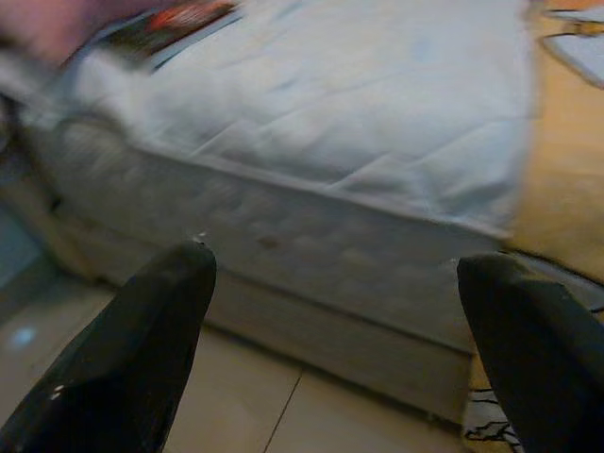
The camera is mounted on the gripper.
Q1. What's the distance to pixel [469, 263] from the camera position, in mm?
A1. 95

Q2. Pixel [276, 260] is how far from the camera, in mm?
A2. 555

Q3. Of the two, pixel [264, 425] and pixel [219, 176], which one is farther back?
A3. pixel [264, 425]

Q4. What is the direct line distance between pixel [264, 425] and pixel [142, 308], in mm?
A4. 803

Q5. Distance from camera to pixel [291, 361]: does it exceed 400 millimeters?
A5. Yes.

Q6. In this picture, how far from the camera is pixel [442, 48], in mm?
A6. 472

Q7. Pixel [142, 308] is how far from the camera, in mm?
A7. 66

